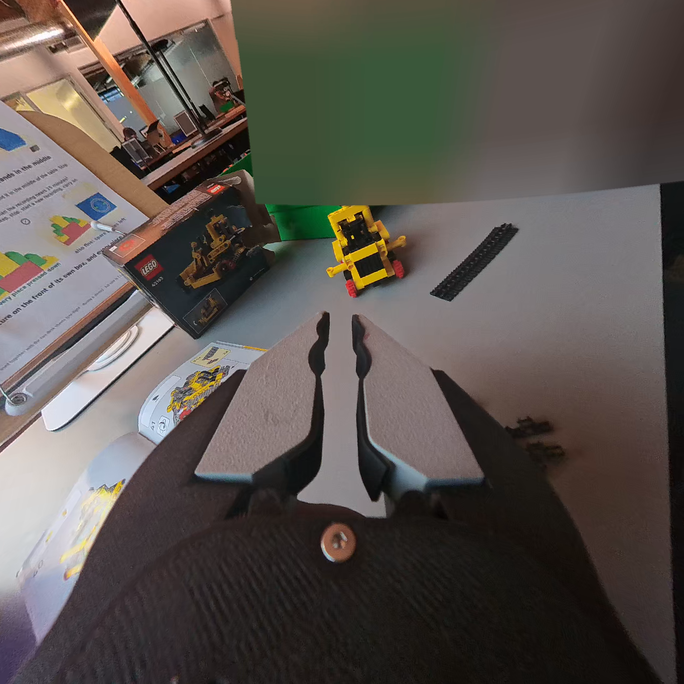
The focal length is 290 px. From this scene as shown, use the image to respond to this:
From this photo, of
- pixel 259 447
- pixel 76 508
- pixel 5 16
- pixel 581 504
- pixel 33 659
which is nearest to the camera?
pixel 33 659

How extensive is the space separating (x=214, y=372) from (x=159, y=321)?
22.0 cm

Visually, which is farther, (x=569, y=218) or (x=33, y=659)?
(x=569, y=218)

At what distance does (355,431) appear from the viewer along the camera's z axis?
19.5 centimetres

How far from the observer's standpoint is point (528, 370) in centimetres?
17.7

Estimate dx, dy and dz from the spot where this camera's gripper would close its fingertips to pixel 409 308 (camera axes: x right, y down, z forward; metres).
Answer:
(0.060, -0.015, 0.100)

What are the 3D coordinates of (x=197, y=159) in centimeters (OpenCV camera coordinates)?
(-81.6, -103.4, 162.2)

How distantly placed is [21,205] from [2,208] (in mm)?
15

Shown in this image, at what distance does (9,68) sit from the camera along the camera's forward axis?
4.69m

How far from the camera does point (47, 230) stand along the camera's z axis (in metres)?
0.31

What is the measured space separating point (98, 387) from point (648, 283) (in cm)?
55.0

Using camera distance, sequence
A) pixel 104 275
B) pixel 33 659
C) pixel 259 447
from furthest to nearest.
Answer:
pixel 104 275 → pixel 259 447 → pixel 33 659

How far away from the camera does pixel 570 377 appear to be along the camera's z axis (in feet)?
0.54

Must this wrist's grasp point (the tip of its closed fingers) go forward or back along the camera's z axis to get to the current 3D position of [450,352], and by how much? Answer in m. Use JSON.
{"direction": "forward", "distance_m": 0.054}

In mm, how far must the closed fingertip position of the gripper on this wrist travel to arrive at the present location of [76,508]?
269

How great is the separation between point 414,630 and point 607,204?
331 millimetres

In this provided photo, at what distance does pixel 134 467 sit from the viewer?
232mm

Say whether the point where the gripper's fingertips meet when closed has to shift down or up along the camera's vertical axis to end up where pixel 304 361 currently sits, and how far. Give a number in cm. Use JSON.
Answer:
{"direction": "down", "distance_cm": 2.2}

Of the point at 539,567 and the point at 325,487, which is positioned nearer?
the point at 539,567

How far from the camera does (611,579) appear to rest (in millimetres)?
111

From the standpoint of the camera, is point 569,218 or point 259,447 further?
point 569,218

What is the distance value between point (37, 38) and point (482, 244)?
317.68 inches

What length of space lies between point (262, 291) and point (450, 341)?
259 mm

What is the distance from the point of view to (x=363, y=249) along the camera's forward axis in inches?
10.09

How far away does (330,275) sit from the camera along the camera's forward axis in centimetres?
30.8

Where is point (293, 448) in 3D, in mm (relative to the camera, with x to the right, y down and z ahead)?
(-12, 26, 69)

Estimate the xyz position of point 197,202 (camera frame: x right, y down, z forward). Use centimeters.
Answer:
(-15.3, -14.8, 30.4)
